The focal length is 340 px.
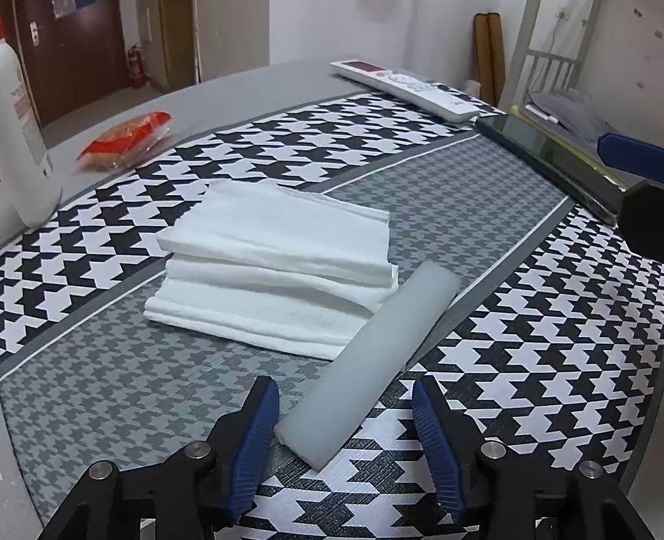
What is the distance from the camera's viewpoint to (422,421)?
3.88 inches

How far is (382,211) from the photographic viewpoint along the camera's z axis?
0.202 meters

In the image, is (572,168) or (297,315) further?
(572,168)

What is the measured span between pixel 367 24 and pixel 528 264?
1.493 meters

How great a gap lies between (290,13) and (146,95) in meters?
2.167

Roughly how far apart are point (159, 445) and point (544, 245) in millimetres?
236

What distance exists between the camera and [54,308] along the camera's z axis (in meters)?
0.144

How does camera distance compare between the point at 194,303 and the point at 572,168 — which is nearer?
the point at 194,303

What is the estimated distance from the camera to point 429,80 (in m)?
0.405

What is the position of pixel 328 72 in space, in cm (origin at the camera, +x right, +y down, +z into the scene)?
(-0.6, -25.5, 39.2)

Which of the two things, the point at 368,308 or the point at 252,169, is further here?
the point at 252,169

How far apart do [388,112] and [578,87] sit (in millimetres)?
2043

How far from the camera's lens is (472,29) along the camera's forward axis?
62.41 inches

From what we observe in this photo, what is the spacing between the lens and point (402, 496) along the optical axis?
0.100 meters

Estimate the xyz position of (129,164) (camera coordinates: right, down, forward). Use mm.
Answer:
(-158, -85, 227)

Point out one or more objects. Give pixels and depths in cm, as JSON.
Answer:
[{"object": "houndstooth cloth", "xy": [538, 353], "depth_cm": 14.0}, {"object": "grey foam strip", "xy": [376, 353], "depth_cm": 12.8}]

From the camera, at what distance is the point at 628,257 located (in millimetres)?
196

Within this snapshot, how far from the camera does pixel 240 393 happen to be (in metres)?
0.125
